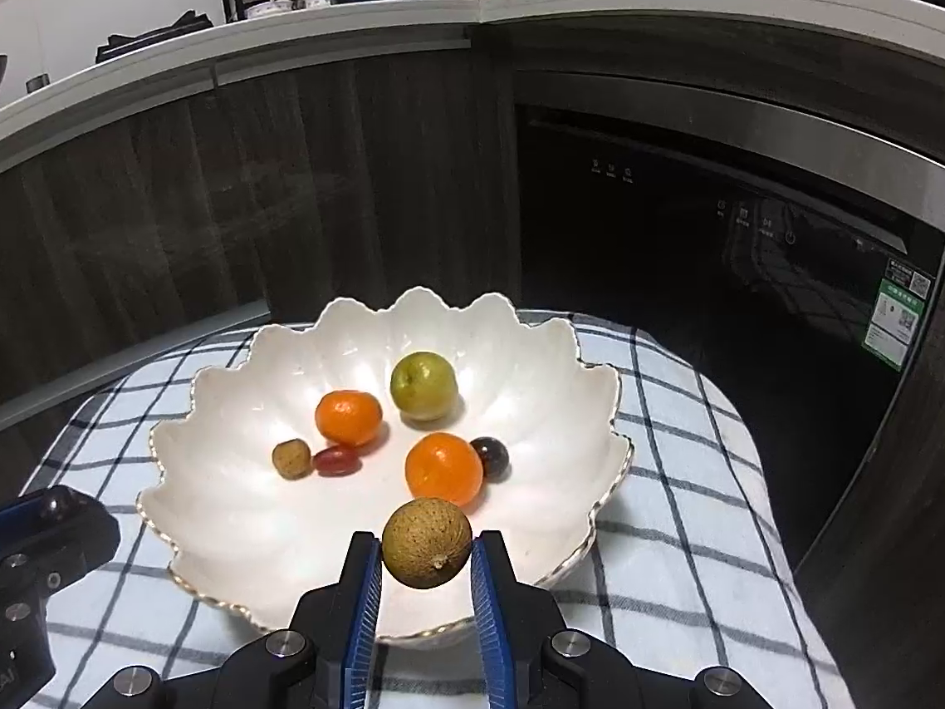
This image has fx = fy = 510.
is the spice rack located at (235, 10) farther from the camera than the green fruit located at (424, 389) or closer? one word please Farther
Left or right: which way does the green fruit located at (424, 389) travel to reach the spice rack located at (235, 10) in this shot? Left
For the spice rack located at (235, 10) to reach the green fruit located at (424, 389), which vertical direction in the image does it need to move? Down
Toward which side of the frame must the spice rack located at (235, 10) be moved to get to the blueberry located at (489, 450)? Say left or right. Right
